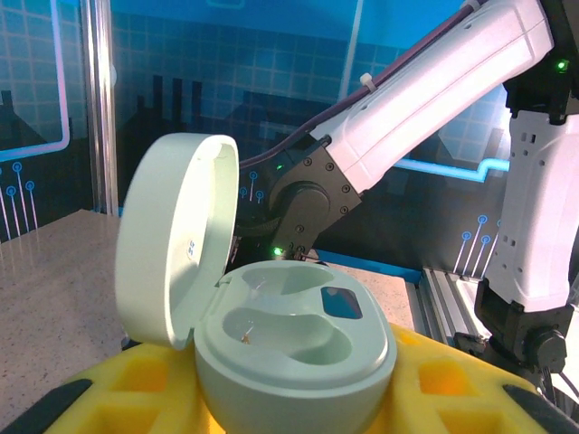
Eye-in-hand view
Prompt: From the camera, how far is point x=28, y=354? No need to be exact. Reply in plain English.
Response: That's 39 cm.

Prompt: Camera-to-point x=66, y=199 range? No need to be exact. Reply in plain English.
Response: Looks like 73 cm.

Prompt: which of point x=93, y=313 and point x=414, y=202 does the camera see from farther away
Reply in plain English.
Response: Point x=414, y=202 lies farther out.

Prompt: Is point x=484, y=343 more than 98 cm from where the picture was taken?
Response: no

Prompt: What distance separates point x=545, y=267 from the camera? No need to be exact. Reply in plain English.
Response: It's roughly 34 cm from the lens.

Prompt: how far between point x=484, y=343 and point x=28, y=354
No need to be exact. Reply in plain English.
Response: Straight line: 59 cm.

